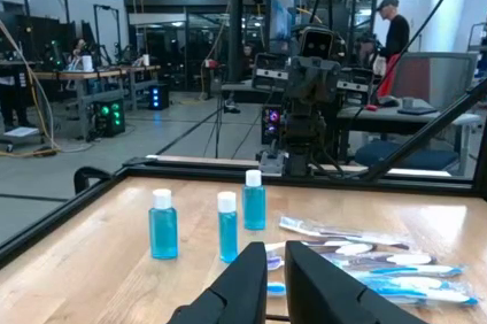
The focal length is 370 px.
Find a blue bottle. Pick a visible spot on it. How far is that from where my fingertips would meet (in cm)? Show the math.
Where the fingertips would meet: pixel (272, 253), depth: about 11.0 cm
Blue bottle: pixel (162, 214), depth: about 46.3 cm
Ahead = object depth - fingertip depth = 46.3 - 11.0 = 35.3 cm
Right of the fingertips: about -10.4 cm
Down from the fingertips: about 1.3 cm
Total distance = sqrt(ahead^2 + right^2 + down^2) = sqrt(35.3^2 + (-10.4)^2 + 1.3^2) = 36.8 cm
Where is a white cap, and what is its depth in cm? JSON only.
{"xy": [226, 197], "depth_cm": 45.3}
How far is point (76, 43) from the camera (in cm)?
481.5
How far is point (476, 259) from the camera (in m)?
0.492
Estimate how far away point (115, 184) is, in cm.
74.5
